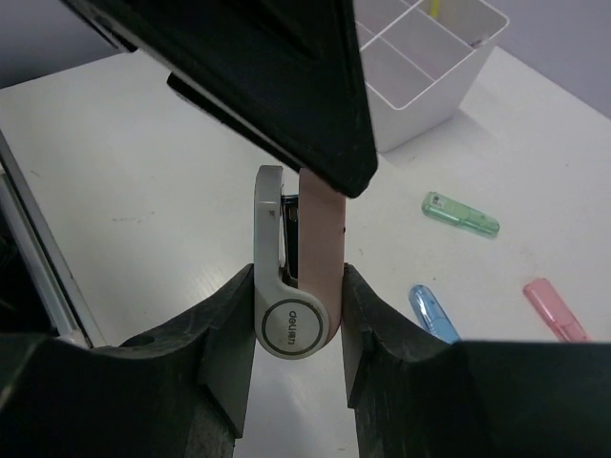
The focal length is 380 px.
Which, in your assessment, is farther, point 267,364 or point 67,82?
point 67,82

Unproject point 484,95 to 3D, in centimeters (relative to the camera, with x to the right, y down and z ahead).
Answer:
(25.2, -19.3, 54.9)

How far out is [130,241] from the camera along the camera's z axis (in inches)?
14.29

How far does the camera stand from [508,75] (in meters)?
0.584

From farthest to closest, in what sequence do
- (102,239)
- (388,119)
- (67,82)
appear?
1. (67,82)
2. (388,119)
3. (102,239)

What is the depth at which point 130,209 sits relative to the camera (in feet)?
1.254

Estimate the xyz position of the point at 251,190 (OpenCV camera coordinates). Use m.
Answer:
(-0.068, -0.039, 0.410)

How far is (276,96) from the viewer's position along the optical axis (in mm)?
90

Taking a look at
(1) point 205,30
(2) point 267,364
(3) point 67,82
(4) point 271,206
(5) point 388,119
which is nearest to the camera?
(1) point 205,30

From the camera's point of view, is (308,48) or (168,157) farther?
(168,157)

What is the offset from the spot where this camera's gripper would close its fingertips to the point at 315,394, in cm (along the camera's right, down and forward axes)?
(0.7, 11.8, 15.6)

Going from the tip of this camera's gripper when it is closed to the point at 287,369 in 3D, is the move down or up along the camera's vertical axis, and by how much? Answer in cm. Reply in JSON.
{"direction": "down", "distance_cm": 10.1}

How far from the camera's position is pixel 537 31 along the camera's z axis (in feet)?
1.876

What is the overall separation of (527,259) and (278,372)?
0.937 feet

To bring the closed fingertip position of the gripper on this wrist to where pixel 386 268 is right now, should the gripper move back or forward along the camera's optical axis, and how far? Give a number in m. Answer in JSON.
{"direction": "forward", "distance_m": 0.225}

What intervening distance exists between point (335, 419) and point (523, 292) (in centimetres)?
22.6

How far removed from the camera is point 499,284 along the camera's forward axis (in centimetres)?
37.7

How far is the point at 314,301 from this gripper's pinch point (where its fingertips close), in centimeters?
2.7

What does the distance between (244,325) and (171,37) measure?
8.0 centimetres

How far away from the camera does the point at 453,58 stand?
0.421 meters

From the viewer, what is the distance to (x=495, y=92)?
55.6 centimetres

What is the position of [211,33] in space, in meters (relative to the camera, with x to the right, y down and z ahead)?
(-0.022, -0.042, 0.082)

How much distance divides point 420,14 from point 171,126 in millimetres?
322

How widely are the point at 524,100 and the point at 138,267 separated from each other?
0.566 meters

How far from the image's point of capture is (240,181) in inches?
16.37

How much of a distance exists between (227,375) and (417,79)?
1.319 ft

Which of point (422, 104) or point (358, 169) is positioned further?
point (422, 104)
